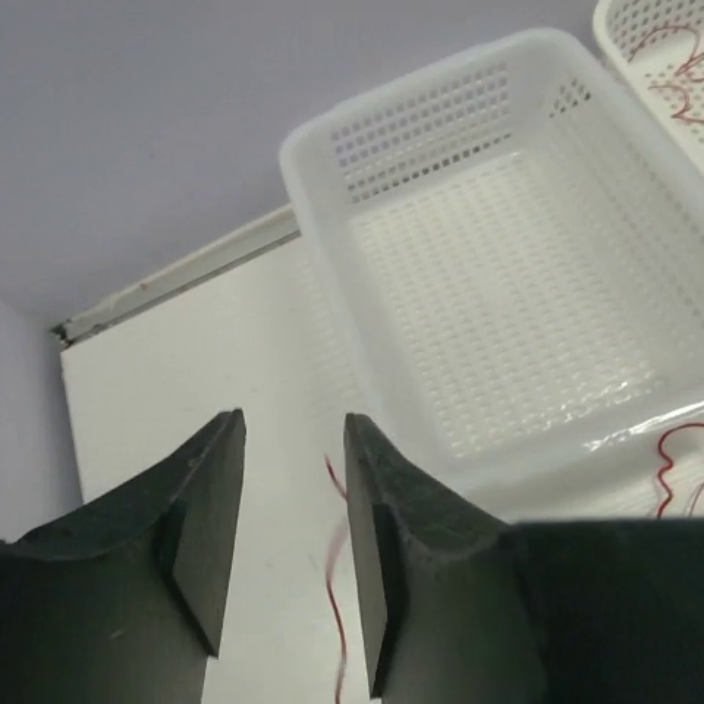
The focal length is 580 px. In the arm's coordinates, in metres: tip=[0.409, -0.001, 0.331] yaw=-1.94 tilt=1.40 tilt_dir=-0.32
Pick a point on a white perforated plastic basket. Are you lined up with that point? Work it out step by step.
White perforated plastic basket: at (550, 292)
Where the gripper would land, going straight down: (432, 580)
Error right in the picture ≈ 0.122 m
Error up in the picture ≈ 0.221 m
Picture right, in the arm's axes = (cos(yaw), sin(yaw)) = (cos(-1.94), sin(-1.94)) = (-0.361, -0.933)
Picture up, in the arm's axes = (-sin(yaw), cos(yaw)) = (0.933, -0.361)
Move = error right × picture right + error up × picture up = 0.122 × (-0.361, -0.933) + 0.221 × (0.933, -0.361) = (0.162, -0.194) m
Target = tip + move = (0.409, -0.001) + (0.162, -0.194) = (0.571, -0.195) m
Length of the move = √(0.162² + (-0.194)²) = 0.253 m
Lined up (within 0.02 m)? 0.253 ≥ 0.02, so no
